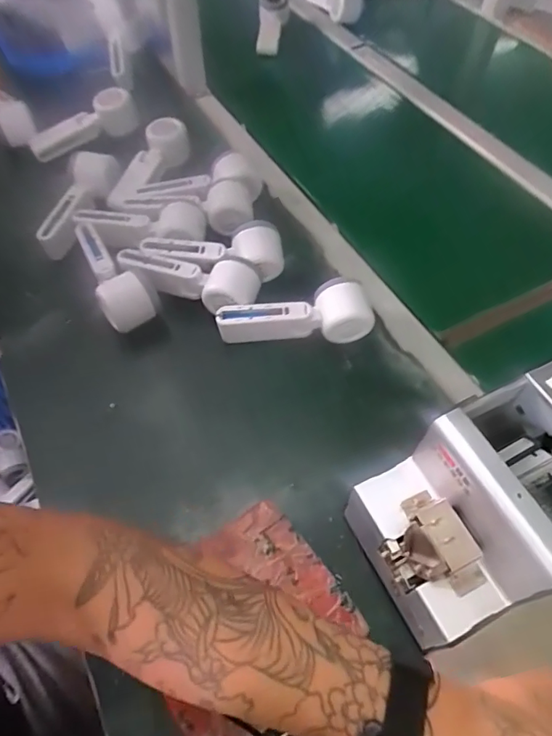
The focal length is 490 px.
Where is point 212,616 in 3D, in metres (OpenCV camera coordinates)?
(-0.037, 0.142, 0.281)

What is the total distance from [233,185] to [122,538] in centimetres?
48.3

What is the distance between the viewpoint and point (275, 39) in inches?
37.44

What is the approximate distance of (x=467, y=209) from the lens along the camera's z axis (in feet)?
3.314

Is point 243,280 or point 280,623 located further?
point 243,280

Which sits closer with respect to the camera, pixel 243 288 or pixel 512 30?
pixel 243 288

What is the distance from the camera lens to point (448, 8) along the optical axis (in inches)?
42.54

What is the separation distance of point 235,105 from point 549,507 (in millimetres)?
966

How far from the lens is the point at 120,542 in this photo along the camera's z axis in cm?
30.1

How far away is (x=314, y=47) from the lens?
92.0cm

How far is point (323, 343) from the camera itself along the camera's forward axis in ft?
1.821

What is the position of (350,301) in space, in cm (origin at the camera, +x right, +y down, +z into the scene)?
(8.2, -7.3, 53.4)

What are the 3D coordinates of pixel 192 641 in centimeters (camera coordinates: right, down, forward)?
(-4.7, 15.3, 27.5)

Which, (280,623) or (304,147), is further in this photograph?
(304,147)

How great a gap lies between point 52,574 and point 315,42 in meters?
0.972

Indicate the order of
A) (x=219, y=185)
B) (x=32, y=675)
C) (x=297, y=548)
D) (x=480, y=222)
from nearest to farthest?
1. (x=297, y=548)
2. (x=32, y=675)
3. (x=219, y=185)
4. (x=480, y=222)

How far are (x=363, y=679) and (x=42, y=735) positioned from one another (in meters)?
0.356

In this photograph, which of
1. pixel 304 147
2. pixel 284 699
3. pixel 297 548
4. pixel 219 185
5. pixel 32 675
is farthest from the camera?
pixel 304 147

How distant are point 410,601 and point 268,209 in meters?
0.505

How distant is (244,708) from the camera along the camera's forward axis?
273 millimetres

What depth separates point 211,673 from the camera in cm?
27.3

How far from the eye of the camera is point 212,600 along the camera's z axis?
28.6 cm

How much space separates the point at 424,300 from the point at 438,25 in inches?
24.83
